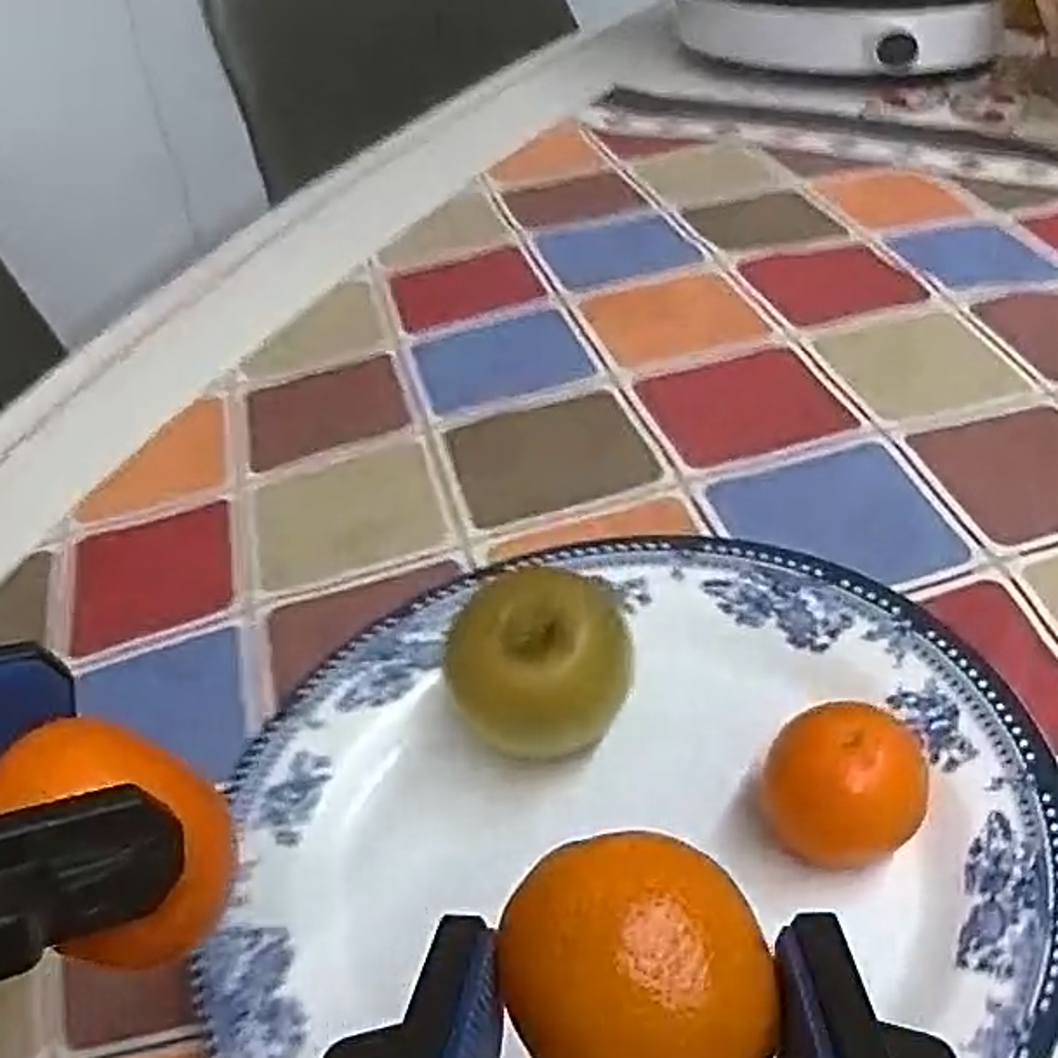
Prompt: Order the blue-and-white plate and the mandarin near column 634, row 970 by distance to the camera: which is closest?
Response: The mandarin

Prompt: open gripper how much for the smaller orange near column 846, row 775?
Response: 3.9 cm

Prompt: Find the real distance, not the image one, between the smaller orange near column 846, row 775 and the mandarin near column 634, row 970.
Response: 13.7 cm

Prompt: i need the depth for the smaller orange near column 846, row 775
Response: 23.6 cm

